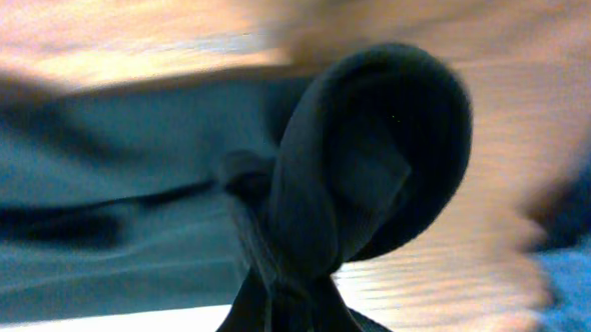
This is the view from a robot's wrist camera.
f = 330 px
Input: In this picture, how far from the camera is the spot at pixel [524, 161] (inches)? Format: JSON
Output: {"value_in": 7.2}
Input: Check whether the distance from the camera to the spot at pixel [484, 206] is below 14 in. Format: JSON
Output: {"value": true}
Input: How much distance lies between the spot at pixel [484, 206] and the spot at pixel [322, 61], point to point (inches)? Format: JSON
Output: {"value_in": 5.0}
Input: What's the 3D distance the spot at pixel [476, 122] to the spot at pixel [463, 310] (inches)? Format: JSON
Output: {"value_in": 4.9}
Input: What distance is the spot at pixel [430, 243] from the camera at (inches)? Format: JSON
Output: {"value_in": 7.8}
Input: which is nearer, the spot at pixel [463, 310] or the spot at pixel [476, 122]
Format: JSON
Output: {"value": "spot at pixel [476, 122]"}
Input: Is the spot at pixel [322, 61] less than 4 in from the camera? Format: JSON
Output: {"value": false}
